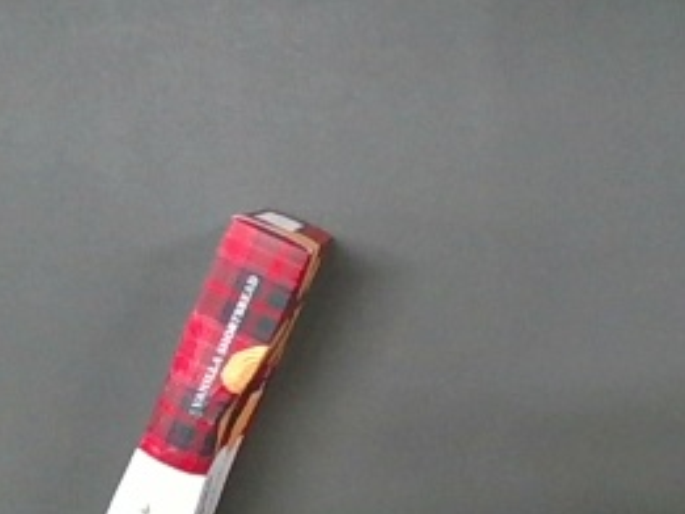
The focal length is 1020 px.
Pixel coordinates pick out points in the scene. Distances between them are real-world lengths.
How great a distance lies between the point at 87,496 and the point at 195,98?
236 millimetres

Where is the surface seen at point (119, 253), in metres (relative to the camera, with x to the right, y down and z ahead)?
(-0.124, -0.002, 0.567)

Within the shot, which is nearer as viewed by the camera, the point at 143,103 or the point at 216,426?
the point at 216,426

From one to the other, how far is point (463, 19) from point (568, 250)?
0.452ft

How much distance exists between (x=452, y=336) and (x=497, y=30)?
16.9 centimetres

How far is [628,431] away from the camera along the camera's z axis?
562 mm

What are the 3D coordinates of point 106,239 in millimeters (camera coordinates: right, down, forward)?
(-131, -9, 567)

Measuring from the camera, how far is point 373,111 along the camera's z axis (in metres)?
0.555

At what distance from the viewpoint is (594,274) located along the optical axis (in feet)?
1.823

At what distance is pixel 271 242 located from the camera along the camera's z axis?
47.6cm

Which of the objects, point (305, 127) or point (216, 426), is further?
point (305, 127)

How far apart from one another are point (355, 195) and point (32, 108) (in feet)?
0.604

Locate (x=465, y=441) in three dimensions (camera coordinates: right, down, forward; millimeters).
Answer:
(69, 103, 568)

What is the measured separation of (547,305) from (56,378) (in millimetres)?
277

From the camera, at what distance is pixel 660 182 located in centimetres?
54.9

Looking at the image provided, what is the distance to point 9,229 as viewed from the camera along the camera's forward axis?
1.865ft

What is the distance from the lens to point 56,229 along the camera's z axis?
1.862 feet

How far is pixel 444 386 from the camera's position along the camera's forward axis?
1.855ft

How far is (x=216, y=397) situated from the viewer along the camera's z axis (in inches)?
18.88

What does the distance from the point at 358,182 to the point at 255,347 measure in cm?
12.4
